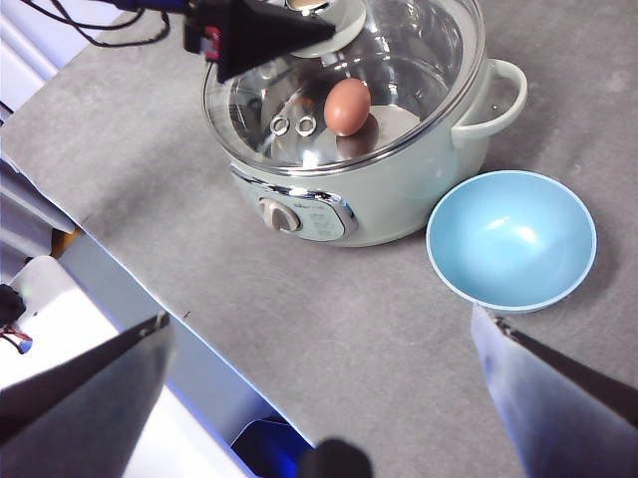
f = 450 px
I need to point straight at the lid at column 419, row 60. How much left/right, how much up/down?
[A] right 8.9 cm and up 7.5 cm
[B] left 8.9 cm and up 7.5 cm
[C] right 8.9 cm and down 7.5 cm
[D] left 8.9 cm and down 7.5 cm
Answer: A
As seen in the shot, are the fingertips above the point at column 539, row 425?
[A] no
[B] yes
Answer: B
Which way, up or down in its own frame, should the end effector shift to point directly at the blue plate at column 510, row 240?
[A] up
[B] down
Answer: B
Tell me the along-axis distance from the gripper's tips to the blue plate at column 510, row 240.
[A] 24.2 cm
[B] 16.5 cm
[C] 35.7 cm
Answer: A
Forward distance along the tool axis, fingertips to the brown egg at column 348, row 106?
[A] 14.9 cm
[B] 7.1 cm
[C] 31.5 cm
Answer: C
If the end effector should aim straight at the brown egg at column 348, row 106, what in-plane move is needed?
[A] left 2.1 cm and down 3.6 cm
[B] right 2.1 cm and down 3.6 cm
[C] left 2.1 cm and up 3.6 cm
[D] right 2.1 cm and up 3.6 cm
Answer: D
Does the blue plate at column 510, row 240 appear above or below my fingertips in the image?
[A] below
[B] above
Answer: B
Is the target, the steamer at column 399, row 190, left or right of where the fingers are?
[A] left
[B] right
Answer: B
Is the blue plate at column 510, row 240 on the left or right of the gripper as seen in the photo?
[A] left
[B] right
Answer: B
